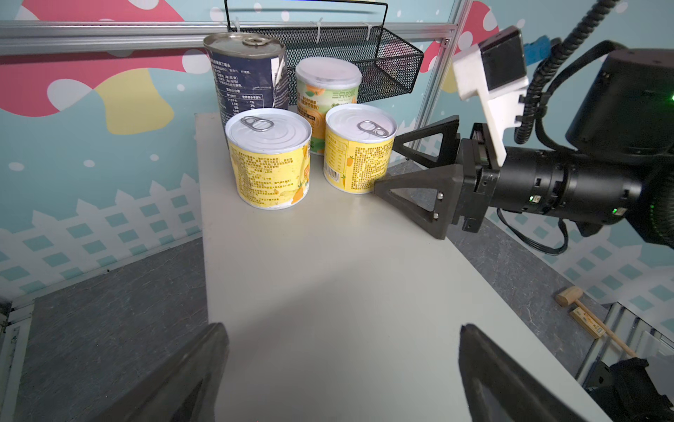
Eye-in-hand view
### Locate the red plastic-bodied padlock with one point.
not in the image

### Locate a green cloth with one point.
not in view

### camera to the wooden mallet distance pls
Use mm.
about 591 millimetres

### Tell me the distance from the viewpoint to the surface at (469, 145). Use mm.
about 225 millimetres

